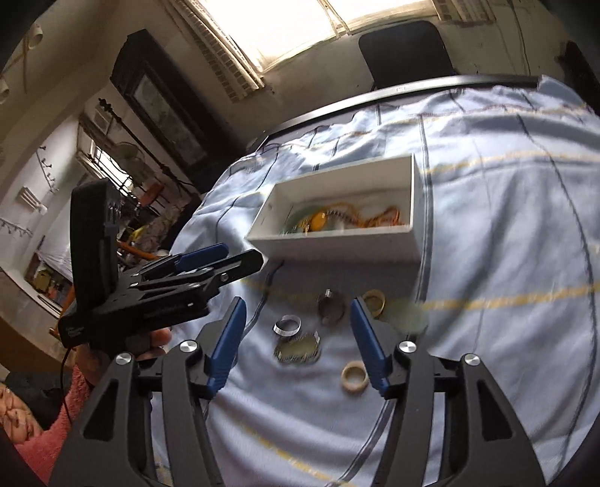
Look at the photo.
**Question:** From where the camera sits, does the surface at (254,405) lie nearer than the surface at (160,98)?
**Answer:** Yes.

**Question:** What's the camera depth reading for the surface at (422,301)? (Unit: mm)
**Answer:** 158 mm.

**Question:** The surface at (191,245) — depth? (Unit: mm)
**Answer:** 416 mm.

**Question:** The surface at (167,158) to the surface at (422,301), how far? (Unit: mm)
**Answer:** 2245 mm.

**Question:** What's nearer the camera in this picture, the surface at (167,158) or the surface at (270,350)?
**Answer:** The surface at (270,350).

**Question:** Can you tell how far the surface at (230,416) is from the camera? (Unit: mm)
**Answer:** 173 mm.

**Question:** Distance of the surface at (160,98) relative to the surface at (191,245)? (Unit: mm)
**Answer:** 1554 mm.

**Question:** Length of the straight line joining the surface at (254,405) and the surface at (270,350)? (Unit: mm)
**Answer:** 59 mm.

